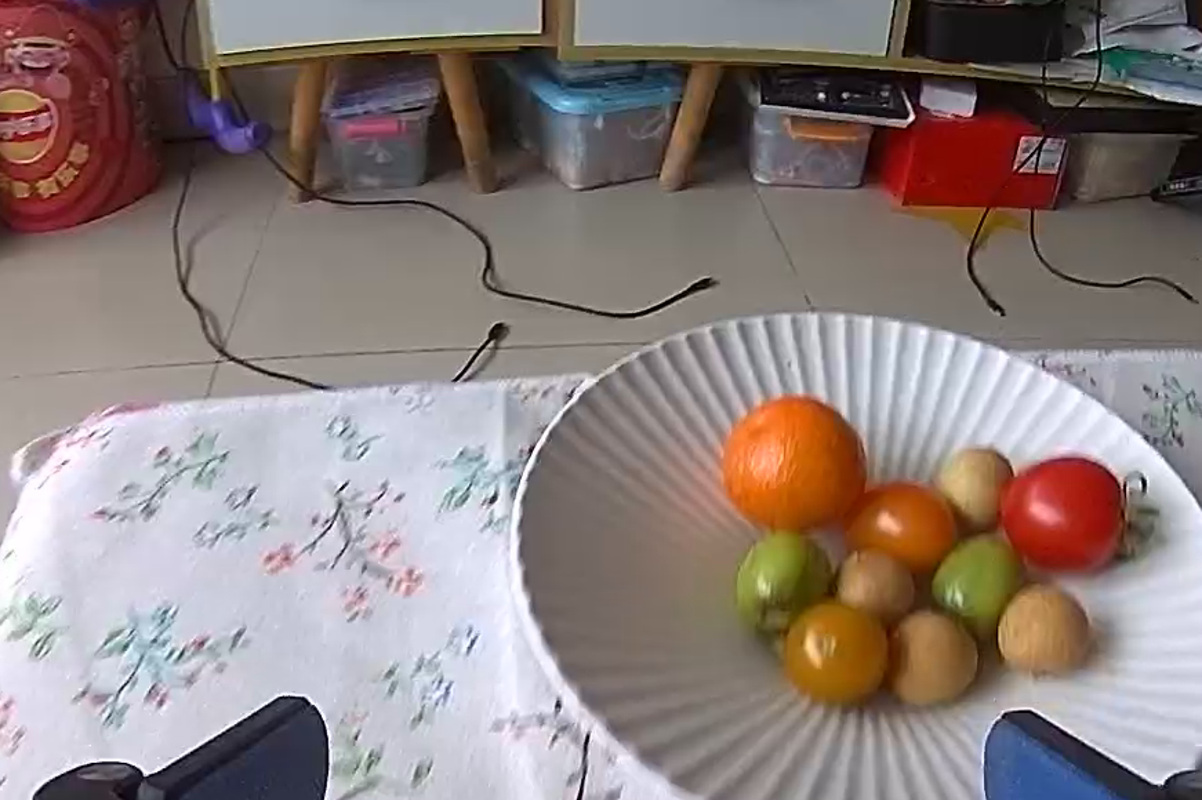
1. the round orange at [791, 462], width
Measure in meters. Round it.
I'd say 0.04 meters.
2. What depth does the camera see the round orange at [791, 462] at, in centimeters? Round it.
That's 29 centimeters.
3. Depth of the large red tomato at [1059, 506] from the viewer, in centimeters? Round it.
28 centimeters from the camera.
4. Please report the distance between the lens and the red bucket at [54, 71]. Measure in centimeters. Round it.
Looks like 96 centimeters.
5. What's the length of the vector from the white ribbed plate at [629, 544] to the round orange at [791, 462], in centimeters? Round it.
I'd say 5 centimeters.
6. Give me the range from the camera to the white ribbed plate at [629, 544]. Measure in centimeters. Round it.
It's 29 centimeters away.
